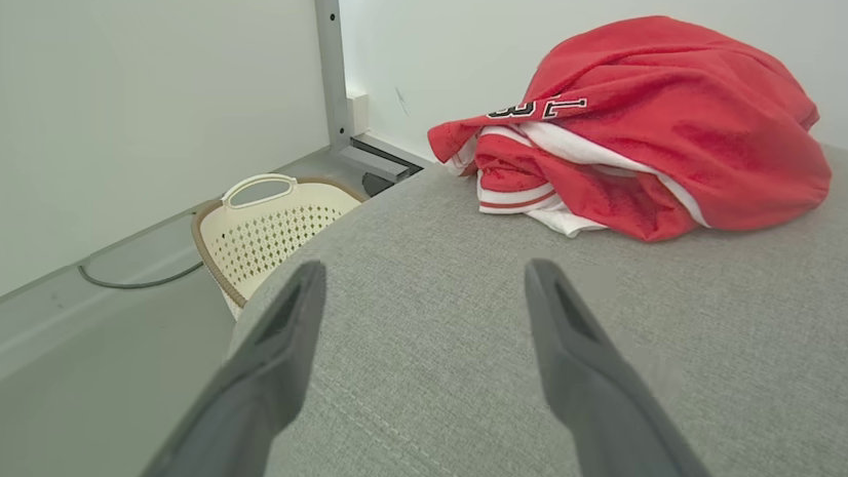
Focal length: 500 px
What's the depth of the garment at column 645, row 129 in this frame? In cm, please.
29.0 centimeters.
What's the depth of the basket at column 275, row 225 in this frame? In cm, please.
82.4 centimeters.
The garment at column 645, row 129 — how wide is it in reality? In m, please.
0.266 meters.
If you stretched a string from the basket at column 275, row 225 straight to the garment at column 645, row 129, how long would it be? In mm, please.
652 millimeters.
